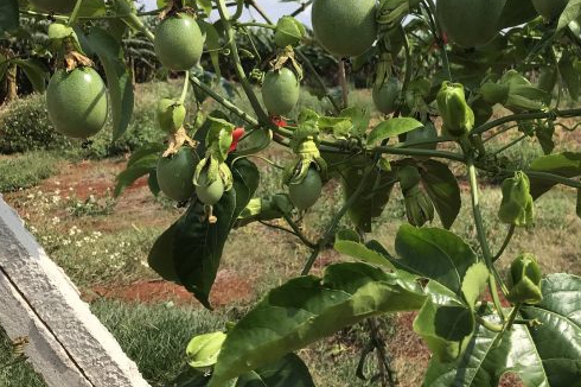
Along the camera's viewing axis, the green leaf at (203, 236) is 30.8 inches out.
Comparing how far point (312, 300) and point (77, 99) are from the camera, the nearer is point (312, 300).
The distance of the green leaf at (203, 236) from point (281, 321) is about 7.9 inches.
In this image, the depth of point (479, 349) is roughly 25.4 inches.
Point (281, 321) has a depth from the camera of 23.6 inches.
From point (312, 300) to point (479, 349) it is 4.5 inches.
